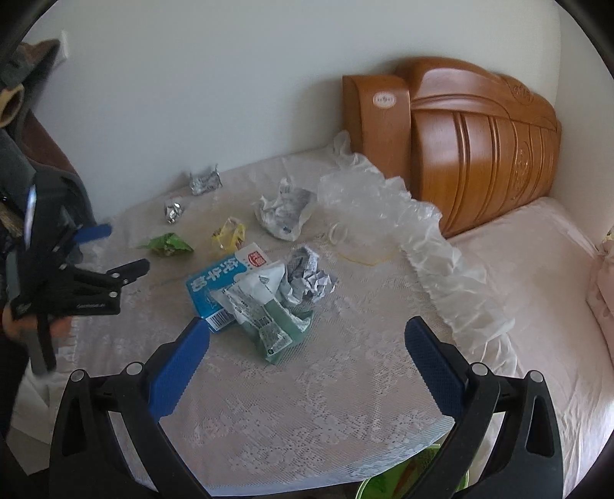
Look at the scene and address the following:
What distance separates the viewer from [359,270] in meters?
0.31

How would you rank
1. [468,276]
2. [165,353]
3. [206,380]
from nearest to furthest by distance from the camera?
[165,353] → [206,380] → [468,276]

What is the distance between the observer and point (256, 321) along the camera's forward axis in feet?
0.76

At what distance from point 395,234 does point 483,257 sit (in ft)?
1.89

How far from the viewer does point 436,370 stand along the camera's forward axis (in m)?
0.07

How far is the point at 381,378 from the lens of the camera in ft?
0.70

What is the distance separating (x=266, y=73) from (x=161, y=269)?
442 millimetres

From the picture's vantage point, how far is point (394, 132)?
1.488ft

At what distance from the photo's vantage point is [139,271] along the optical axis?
0.19 m

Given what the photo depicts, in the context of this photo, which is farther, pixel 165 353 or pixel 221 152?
pixel 221 152

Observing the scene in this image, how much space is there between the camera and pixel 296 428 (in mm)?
188

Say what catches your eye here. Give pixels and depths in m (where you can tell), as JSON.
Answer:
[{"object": "basket", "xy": [387, 483]}, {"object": "torn packet", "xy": [269, 319], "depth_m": 0.224}, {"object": "pink-sheeted bed", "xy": [537, 276]}, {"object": "carved orange wooden headboard", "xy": [480, 146], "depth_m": 0.505}, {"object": "lace-covered worktop", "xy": [307, 392]}, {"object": "blue milk carton", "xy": [215, 284]}]

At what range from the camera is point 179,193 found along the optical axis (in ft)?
1.61

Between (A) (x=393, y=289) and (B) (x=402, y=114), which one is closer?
(A) (x=393, y=289)

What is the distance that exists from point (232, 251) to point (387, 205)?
0.22 m

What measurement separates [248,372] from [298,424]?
8.0 centimetres

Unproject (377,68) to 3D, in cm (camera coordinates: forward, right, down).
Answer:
(42.8, 17.2, -44.9)

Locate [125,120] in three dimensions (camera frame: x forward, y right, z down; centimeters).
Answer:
(35.0, -40.7, -29.6)
